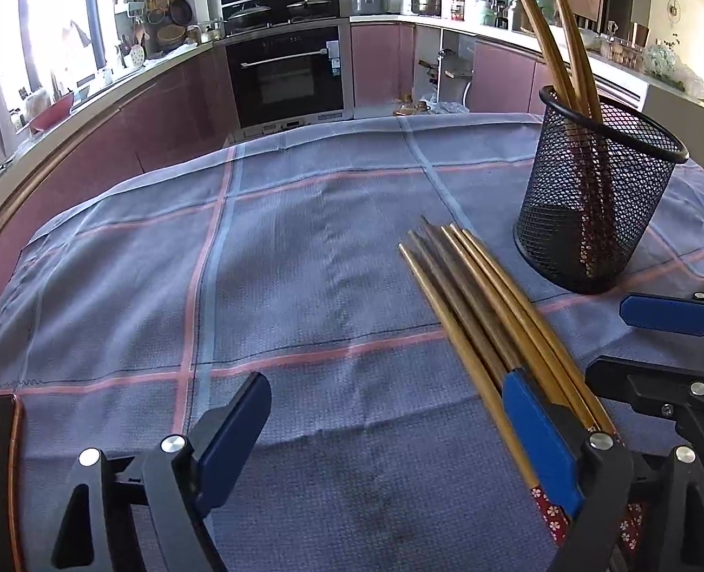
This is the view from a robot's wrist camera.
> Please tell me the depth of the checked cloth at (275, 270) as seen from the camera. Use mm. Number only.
186
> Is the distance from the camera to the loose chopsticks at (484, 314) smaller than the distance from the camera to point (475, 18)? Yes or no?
Yes
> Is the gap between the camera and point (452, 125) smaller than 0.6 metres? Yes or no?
Yes
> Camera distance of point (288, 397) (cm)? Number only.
13.5
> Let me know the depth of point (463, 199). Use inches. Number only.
8.8
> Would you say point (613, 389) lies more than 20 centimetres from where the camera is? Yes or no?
No
